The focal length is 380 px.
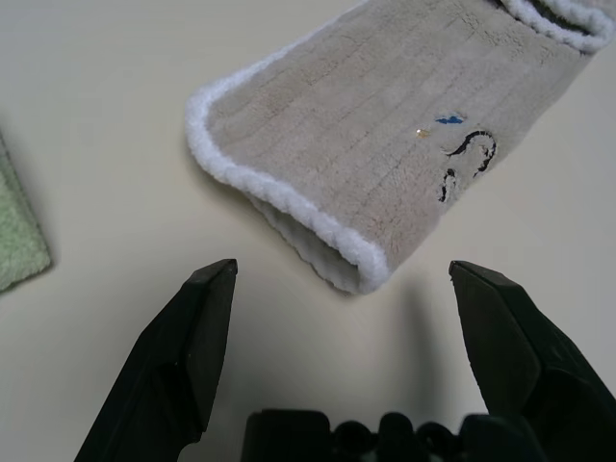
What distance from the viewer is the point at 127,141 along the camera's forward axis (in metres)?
0.16

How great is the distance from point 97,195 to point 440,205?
136mm

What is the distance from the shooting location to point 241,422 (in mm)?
122

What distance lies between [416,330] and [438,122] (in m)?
0.09

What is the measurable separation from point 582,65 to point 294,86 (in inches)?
6.20

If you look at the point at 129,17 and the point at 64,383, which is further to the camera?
the point at 129,17

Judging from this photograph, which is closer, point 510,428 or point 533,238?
point 510,428

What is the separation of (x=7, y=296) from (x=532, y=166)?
0.721 ft

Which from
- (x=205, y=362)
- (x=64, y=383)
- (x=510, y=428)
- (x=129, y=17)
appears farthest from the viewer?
(x=129, y=17)

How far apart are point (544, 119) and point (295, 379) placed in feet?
0.55

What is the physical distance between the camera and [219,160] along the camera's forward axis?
0.15 meters

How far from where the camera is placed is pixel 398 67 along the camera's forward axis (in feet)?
0.61

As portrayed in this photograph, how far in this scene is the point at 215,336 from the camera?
0.324ft

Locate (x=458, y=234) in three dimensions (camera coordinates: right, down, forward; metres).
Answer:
(0.061, 0.000, 0.153)

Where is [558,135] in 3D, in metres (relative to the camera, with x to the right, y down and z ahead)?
(0.120, -0.048, 0.180)

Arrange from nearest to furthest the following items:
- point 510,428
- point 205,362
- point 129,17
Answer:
point 510,428 → point 205,362 → point 129,17

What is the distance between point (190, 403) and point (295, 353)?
0.06m

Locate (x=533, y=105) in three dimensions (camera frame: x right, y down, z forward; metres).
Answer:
(0.110, -0.063, 0.183)

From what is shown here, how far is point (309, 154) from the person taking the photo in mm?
154

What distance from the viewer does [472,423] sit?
6.1 centimetres

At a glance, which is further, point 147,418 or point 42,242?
point 42,242

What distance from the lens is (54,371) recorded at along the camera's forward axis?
12.5cm

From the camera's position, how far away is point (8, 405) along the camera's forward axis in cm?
12.1
